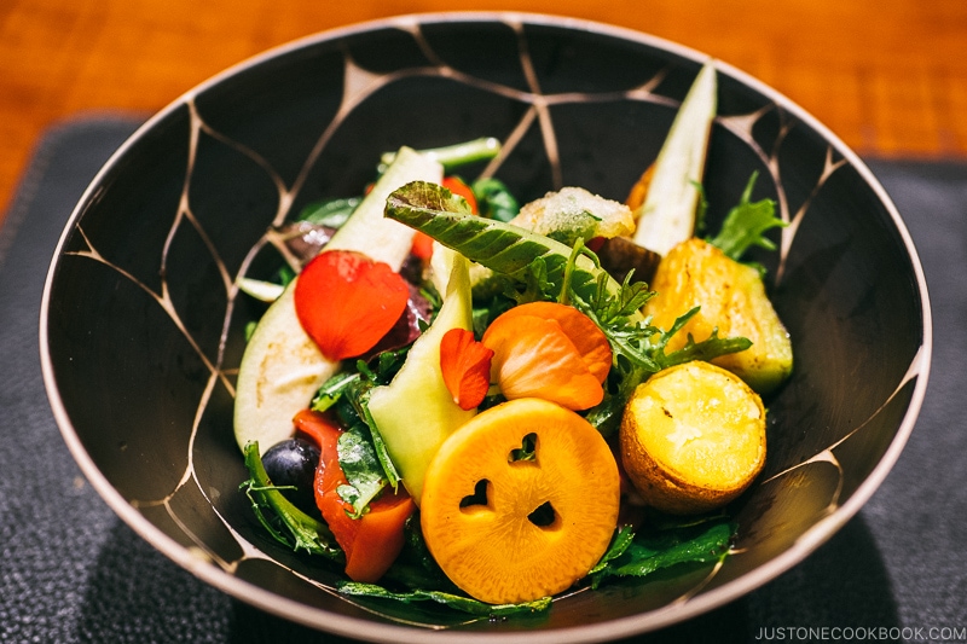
**Compare the spot at (598,81) with the carrot slice @ (520,503): which one is closer to the camera?**
The carrot slice @ (520,503) is the nearer one.

**Compare the red pepper piece @ (348,531) with the spot at (528,42): which one is closer to the camera?**
The red pepper piece @ (348,531) is the nearer one.

**From this vantage point, how far off is the baby potato @ (693,437)?**
About 21.3 cm.

**Distance of the spot at (889,346) from the lens?**
21.8 cm.

**depth from camera for the spot at (140,274)**
23.6 cm.

